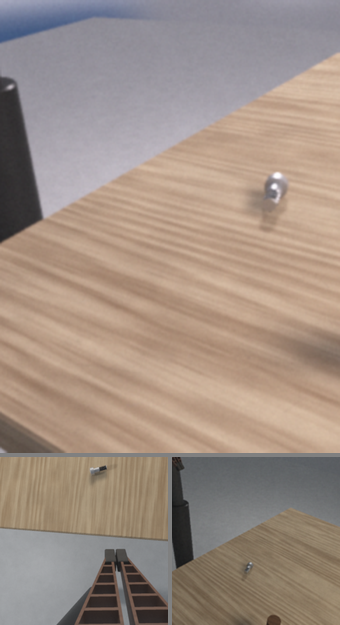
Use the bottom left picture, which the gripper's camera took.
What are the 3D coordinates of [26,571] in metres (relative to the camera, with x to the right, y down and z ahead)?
(-0.429, 0.223, 1.361)

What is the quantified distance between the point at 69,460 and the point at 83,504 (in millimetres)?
116

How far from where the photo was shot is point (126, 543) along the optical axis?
1.228 metres

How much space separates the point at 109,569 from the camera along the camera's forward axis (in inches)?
5.14

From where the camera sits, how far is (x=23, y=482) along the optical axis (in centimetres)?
45.9

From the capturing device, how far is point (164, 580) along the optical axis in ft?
3.810

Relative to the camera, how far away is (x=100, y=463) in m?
0.423

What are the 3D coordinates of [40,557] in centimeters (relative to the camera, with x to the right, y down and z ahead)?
(-32.0, 12.5, 134.6)

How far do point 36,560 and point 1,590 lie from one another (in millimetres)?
354

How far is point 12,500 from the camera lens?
1.513ft

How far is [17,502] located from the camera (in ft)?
1.504

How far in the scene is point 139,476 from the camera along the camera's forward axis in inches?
15.84

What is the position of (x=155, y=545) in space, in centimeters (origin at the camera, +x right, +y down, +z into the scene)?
(49.1, 3.0, 118.8)

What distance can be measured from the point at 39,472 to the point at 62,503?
4.01 inches

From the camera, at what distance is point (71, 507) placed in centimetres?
43.0
